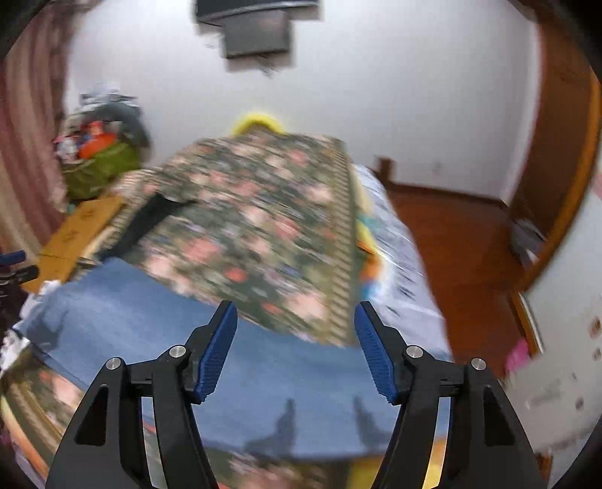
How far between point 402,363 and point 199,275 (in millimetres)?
380

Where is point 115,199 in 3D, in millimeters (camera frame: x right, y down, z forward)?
(-746, -205, 743)

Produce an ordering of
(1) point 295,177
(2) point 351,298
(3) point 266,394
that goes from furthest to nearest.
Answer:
(1) point 295,177 > (2) point 351,298 > (3) point 266,394

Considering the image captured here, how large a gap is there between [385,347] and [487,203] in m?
2.35

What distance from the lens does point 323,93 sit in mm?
1190

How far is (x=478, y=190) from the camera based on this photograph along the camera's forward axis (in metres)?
1.53

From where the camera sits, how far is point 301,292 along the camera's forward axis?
40.5cm

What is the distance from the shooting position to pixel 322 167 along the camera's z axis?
612 millimetres

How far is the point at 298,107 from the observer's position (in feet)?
4.16

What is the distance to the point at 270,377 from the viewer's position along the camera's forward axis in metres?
0.25

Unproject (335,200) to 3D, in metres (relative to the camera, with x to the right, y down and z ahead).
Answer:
(0.095, -0.112, 0.531)

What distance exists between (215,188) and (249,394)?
1.959ft

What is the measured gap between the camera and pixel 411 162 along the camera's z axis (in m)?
1.46

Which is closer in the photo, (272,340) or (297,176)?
(272,340)

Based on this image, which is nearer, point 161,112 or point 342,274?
point 342,274

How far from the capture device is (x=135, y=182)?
0.89 metres

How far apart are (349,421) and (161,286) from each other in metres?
0.34
